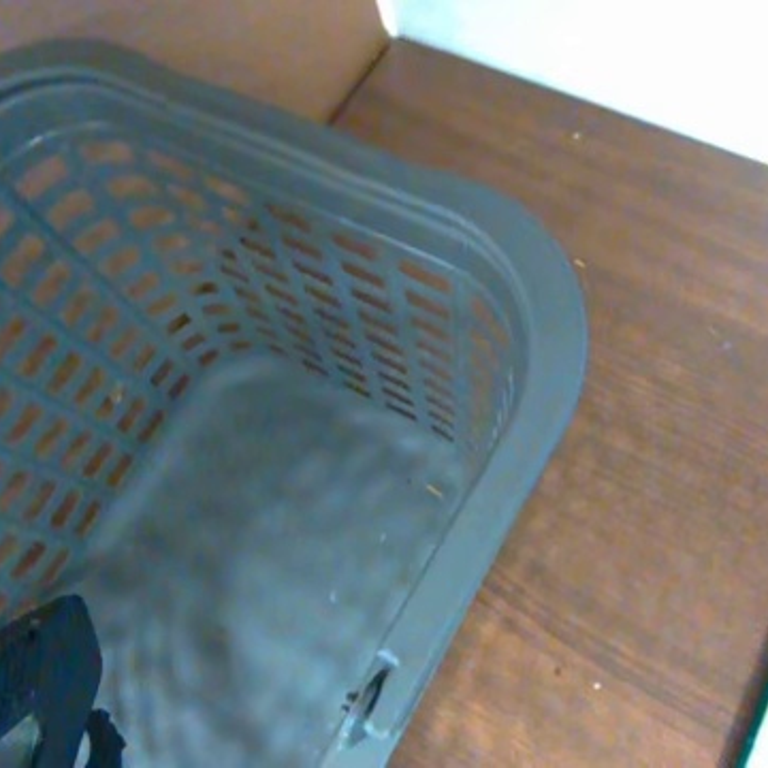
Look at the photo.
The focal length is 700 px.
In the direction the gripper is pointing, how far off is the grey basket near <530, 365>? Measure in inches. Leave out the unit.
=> 4.9
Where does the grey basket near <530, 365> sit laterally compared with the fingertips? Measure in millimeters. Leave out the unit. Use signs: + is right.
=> 27
